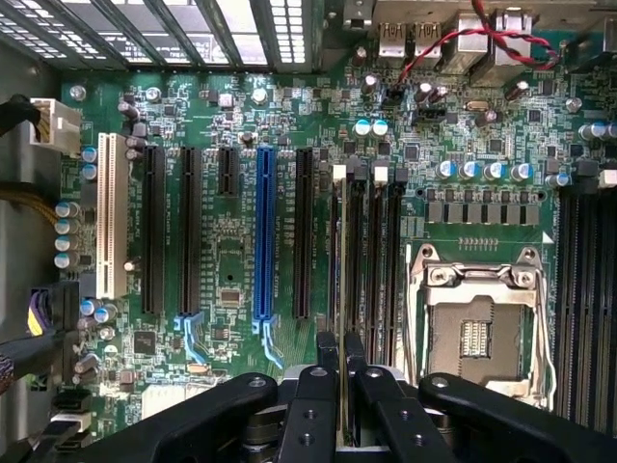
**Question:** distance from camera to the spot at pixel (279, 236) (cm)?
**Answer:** The depth is 20.8 centimetres.

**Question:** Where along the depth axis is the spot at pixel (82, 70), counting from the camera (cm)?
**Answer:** Maybe 20.6 centimetres.

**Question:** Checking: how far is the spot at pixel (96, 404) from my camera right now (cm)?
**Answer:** Looks like 21.1 centimetres.

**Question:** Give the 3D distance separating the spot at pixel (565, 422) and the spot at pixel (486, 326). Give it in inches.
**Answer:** ~5.1 inches

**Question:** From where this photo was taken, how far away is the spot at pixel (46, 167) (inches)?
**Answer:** That's 8.0 inches.

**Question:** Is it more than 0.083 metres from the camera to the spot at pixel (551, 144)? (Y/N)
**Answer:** Y.

